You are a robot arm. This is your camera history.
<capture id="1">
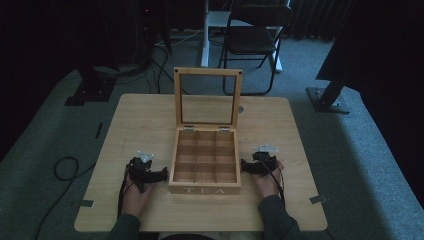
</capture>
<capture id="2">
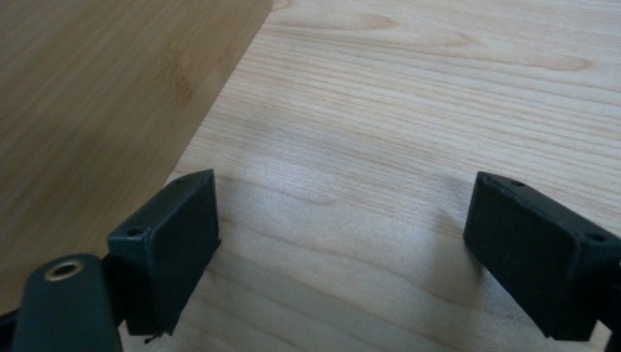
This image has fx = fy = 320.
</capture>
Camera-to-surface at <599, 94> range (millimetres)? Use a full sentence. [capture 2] The image puts the surface at <599, 94> at a depth of 127 millimetres.
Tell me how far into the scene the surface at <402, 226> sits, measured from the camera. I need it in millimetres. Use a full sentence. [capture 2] The scene depth at the surface at <402, 226> is 103 millimetres.
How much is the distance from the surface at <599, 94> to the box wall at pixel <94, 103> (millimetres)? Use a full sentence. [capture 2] The surface at <599, 94> and the box wall at pixel <94, 103> are 177 millimetres apart.
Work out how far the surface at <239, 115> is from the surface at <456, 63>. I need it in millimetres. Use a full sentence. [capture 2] The segment joining the surface at <239, 115> and the surface at <456, 63> has a length of 93 millimetres.
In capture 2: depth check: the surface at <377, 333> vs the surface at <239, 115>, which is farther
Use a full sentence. Comparing the surface at <239, 115> and the surface at <377, 333>, the more distant object is the surface at <239, 115>.
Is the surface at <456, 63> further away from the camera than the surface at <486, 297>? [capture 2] Yes
